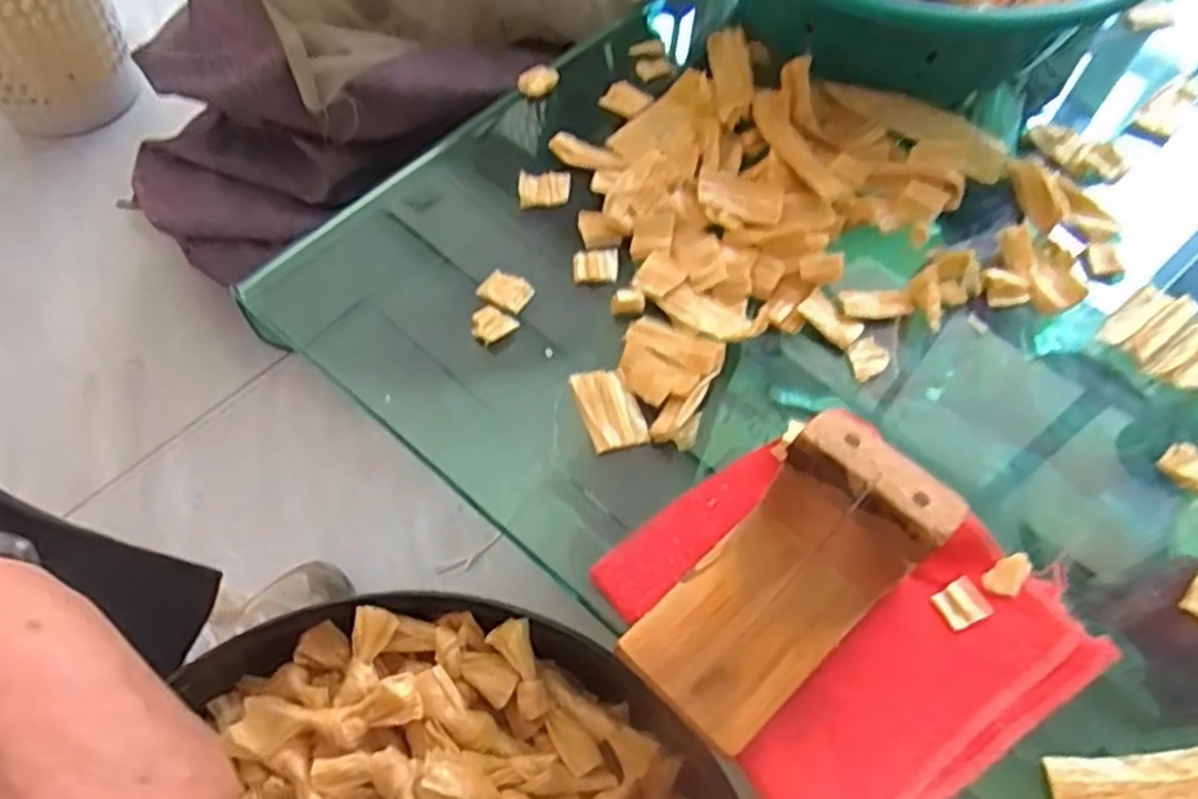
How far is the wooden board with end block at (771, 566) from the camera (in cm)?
29.1
